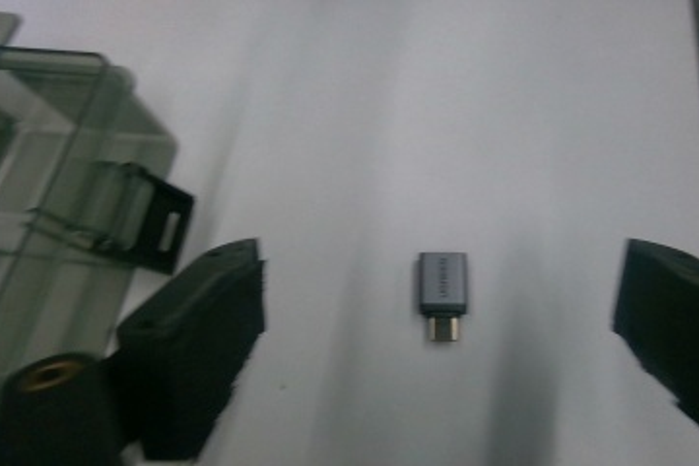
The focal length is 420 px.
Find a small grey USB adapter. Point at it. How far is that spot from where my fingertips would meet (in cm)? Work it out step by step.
Where the fingertips would meet: pixel (438, 261), depth ≈ 11.4 cm
Small grey USB adapter: pixel (443, 266), depth ≈ 12.8 cm
Forward = object depth − fingertip depth = 12.8 − 11.4 = 1.4 cm
Right of the fingertips ≈ 0.3 cm
Down from the fingertips ≈ 0.3 cm
Total distance = √(forward² + right² + down²) = √(1.4² + 0.3² + 0.3²) = 1.5 cm
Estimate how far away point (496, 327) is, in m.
0.130
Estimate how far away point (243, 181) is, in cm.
14.9
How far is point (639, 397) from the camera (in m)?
0.123
